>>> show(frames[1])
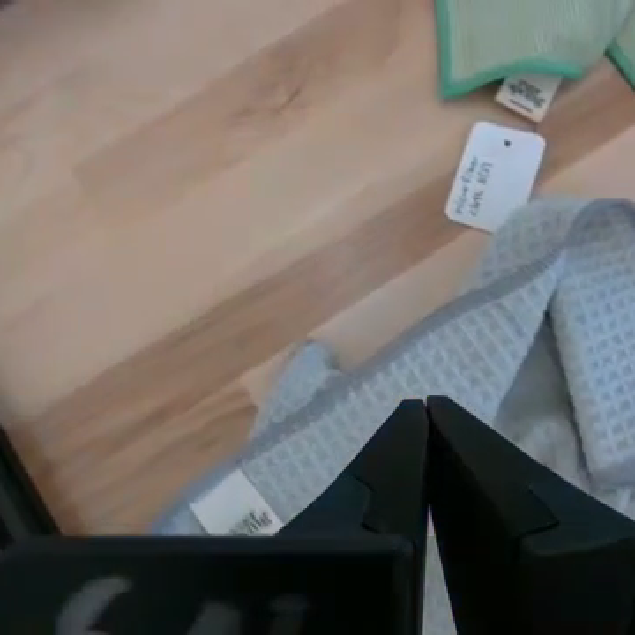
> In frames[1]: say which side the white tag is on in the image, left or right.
right
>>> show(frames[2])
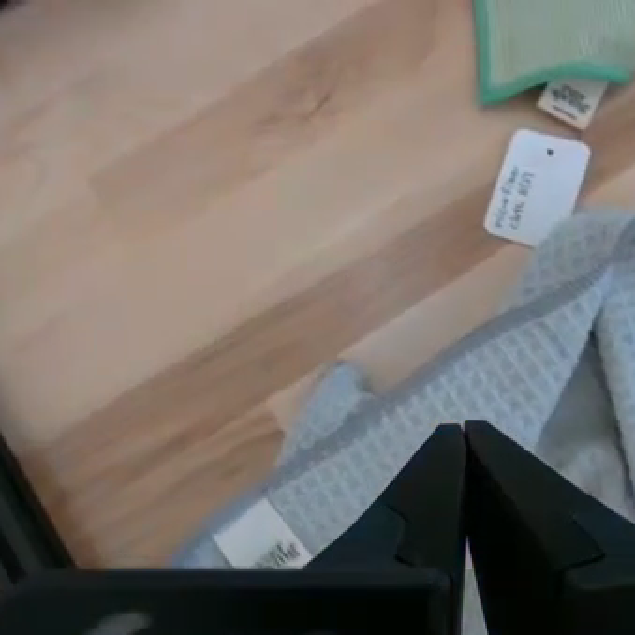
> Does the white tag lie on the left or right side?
right
